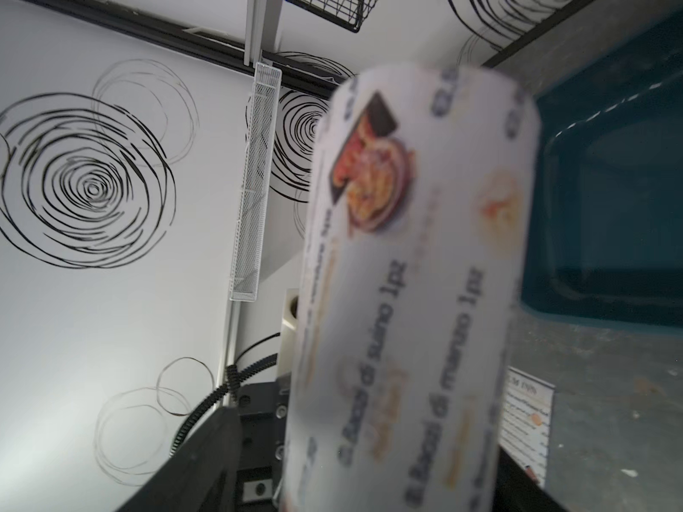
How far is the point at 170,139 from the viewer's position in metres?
0.61

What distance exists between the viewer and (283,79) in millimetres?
673

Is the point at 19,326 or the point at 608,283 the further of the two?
the point at 19,326

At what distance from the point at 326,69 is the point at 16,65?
0.59 meters

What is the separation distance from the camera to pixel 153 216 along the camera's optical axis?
0.60 m

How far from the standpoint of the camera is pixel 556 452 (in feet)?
1.16

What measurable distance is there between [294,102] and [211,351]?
58.6cm

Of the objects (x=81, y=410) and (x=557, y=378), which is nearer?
(x=557, y=378)

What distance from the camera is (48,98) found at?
1.751ft

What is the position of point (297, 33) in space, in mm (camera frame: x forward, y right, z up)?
(589, -90, 429)

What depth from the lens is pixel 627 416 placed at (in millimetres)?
299

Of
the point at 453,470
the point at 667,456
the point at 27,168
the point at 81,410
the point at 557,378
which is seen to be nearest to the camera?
the point at 453,470

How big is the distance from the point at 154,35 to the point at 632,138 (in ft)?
2.62

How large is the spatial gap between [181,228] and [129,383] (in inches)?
12.82

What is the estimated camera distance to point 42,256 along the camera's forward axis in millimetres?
542

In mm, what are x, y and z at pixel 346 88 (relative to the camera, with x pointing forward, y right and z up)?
(63, 1, 34)

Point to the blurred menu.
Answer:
(416,266)

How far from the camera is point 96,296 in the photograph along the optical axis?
0.57 meters
